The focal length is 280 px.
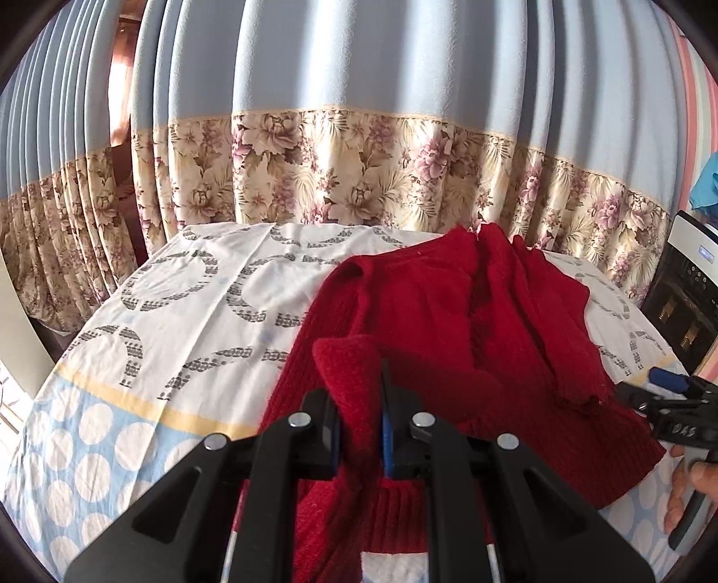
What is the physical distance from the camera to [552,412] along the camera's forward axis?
19.0 centimetres

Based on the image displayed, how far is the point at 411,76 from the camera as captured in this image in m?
0.515

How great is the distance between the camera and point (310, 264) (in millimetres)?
400

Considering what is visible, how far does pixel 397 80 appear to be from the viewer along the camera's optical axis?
0.538 metres

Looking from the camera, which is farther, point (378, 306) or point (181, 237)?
point (181, 237)

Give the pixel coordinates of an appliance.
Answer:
[682,305]

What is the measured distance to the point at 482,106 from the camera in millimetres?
562

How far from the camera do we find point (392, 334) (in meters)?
0.275

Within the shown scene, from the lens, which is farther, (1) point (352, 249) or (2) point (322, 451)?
(1) point (352, 249)

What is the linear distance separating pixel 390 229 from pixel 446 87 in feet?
1.254

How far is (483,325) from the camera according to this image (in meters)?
0.294

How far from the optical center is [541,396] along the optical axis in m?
0.205

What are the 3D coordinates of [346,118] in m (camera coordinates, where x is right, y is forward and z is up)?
(-0.031, 0.546, 0.410)

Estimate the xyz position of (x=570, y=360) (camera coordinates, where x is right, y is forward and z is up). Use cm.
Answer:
(22.5, 22.5, -7.0)

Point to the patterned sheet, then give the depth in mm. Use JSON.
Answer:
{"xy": [189, 287], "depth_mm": 336}

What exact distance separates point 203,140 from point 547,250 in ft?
3.501

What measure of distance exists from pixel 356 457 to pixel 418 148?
2.200ft

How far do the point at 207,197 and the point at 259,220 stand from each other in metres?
0.187

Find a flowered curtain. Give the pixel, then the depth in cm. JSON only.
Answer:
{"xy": [341, 166], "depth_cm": 62.1}

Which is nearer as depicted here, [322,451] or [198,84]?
[322,451]
